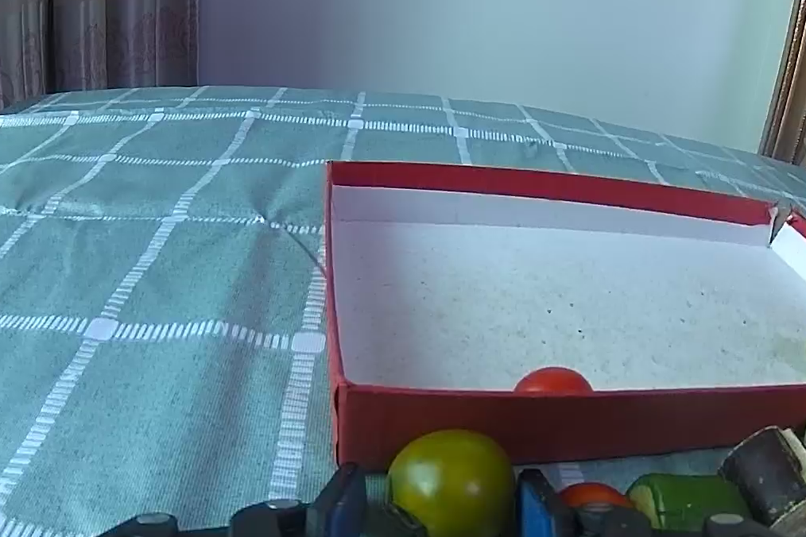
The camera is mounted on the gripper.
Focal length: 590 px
Q1. Estimate the large green tomato near (453,477)'s real width, not how big it looks in the image. Measure in inches.
A1. 1.1 in

Q2. Need the farther of the green checked cloth and the shallow red box from the camera.
A2. The shallow red box

Q3. Report the depth value at the large green tomato near (453,477). Measure in inches.
A3. 5.4 in

Q4. Find the distance between the shallow red box near (466,280) and the green checked cloth near (73,316). Measure in inches.
A4. 7.1 in

